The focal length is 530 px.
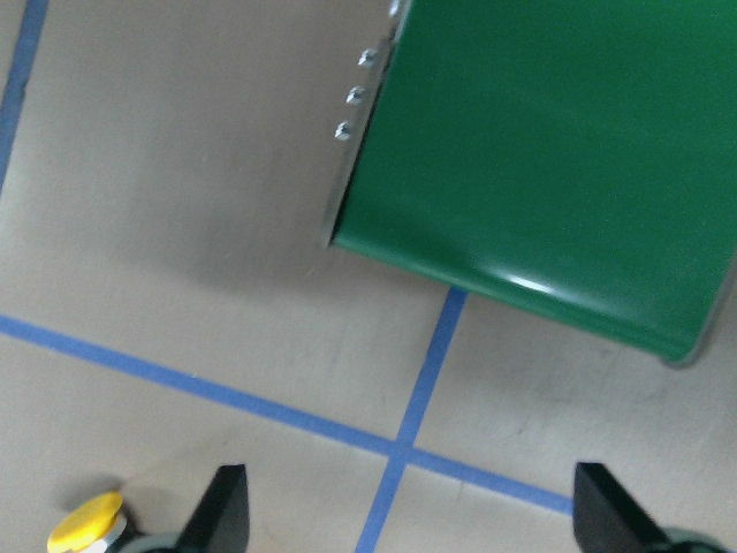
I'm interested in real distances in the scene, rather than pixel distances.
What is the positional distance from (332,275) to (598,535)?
0.176 m

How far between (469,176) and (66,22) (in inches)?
8.23

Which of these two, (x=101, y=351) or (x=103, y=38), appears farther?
(x=101, y=351)

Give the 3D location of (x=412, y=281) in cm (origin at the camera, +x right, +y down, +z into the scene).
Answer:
(2.0, 0.3, 27.6)

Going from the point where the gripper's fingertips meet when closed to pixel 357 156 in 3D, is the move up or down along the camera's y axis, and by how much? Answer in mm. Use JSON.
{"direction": "up", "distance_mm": 103}

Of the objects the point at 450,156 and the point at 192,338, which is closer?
the point at 450,156

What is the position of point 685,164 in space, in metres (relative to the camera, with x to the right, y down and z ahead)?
(0.117, -0.042, 0.200)

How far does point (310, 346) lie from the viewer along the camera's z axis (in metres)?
0.279

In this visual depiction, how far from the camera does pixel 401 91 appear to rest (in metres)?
0.193

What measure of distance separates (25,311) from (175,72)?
144mm

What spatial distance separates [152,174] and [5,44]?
3.60 inches

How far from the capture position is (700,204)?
20.2cm

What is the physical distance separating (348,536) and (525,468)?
0.105m

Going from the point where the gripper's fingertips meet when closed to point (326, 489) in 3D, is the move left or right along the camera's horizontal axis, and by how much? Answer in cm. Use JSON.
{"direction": "left", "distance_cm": 3.8}

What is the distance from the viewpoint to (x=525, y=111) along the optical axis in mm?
195

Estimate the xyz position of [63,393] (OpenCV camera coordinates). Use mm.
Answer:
(-162, 62, 278)

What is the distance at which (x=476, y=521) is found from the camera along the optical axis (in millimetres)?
295

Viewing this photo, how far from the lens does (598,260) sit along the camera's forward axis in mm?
204

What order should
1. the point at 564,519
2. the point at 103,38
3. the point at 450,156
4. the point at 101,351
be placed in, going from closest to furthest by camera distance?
the point at 450,156 < the point at 103,38 < the point at 101,351 < the point at 564,519

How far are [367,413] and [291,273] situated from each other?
0.278ft

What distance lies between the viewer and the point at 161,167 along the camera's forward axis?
26.5 centimetres

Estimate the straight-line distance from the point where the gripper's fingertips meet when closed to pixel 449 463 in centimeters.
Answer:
14.1

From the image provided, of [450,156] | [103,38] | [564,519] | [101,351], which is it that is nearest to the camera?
[450,156]

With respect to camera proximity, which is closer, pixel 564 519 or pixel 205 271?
pixel 205 271

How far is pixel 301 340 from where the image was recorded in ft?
0.914

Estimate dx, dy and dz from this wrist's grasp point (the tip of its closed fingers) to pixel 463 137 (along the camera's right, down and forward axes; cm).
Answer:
(2.1, -10.9, 3.5)

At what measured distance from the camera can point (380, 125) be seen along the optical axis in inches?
7.64
